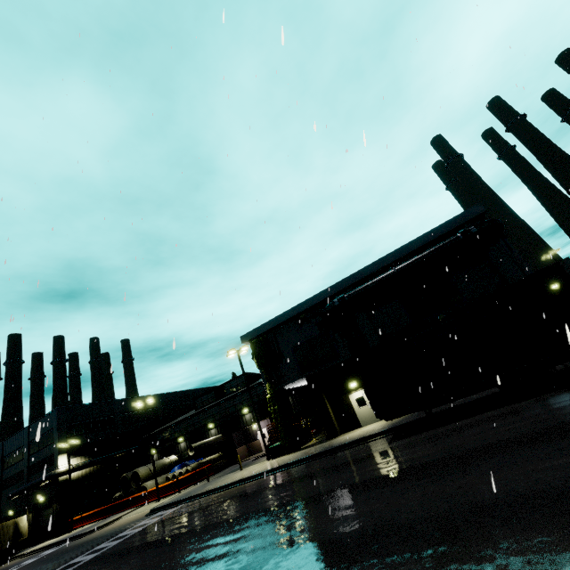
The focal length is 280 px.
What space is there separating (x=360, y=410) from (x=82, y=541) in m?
24.9

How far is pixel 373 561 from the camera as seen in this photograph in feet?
17.3

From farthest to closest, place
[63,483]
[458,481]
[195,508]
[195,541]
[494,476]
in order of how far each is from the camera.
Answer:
[63,483], [195,508], [195,541], [458,481], [494,476]

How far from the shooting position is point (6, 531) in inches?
1234

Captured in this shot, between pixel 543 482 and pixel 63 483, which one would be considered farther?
pixel 63 483

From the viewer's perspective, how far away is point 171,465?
36844 mm

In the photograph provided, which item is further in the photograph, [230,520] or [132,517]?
[132,517]

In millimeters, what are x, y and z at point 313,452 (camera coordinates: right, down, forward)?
(1850, 11073, 18797)

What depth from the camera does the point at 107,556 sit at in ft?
47.4

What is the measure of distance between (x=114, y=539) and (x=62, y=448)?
92.0 feet

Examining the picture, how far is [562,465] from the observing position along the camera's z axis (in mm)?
5918

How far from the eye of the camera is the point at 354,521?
7.19 meters

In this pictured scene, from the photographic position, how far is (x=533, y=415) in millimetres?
9680

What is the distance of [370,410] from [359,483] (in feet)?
40.5

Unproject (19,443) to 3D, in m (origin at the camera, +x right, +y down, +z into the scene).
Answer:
(-40.34, 24.13, 43.25)

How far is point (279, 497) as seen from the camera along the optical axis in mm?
12367

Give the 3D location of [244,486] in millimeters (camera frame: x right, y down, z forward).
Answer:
(-2608, 12984, 18344)

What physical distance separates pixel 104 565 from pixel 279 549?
11401 mm

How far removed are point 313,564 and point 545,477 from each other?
16.6 feet

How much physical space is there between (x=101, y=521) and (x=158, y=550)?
1099 inches

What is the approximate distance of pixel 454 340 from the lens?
13.6 meters

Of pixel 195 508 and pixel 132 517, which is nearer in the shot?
pixel 195 508

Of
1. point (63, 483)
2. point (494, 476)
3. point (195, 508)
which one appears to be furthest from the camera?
point (63, 483)
